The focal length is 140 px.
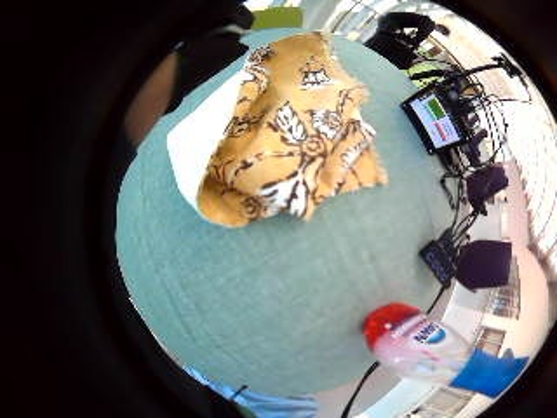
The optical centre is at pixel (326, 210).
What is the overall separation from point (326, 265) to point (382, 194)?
0.11 meters

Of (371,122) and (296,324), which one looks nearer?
(296,324)

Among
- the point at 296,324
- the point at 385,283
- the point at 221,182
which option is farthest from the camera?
the point at 385,283

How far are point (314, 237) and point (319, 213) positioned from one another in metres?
0.02

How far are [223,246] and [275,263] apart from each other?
0.171 ft

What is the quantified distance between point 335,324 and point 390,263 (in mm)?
107

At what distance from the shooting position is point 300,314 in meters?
0.12

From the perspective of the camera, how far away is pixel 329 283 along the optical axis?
0.14 m

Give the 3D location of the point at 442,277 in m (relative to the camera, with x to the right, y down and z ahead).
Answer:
(0.197, 0.114, 0.170)

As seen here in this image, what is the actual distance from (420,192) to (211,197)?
0.28 metres

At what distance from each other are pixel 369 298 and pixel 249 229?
164 millimetres

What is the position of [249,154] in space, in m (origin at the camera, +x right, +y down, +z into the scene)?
(-0.053, -0.039, 0.085)

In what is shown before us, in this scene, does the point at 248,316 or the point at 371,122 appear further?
the point at 371,122

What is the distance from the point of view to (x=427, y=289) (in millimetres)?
214

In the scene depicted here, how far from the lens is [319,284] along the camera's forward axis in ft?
0.44

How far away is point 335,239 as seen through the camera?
14.4 centimetres

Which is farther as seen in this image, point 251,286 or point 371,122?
point 371,122

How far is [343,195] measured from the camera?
150mm

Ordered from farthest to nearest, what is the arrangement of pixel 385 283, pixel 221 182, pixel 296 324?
pixel 385 283 → pixel 296 324 → pixel 221 182

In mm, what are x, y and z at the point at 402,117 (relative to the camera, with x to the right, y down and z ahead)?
(156, -190, 222)

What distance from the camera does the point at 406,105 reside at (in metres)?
0.21

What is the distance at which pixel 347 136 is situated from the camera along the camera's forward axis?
0.12 metres

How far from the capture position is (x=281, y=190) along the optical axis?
94 mm
